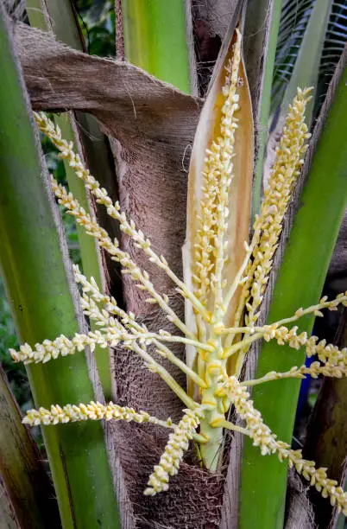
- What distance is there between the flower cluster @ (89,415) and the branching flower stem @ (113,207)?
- 11.6 inches
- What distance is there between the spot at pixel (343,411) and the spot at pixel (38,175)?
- 25.9 inches
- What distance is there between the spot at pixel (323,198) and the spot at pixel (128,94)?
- 13.3 inches
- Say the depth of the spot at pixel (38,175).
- 39.8 inches
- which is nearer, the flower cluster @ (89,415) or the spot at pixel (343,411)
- the flower cluster @ (89,415)
